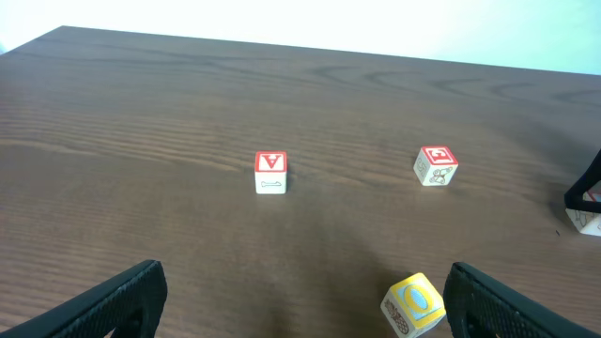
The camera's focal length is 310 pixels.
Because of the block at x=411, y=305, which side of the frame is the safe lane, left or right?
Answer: Left.
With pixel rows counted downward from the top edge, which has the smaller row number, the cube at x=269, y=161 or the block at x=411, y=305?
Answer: The cube.
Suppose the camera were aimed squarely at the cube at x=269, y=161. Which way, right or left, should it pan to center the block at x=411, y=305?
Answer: Right.
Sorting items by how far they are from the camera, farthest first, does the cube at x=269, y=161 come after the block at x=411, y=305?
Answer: No.
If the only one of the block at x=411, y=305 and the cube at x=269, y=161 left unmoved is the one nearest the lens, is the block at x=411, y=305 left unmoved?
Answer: Yes.
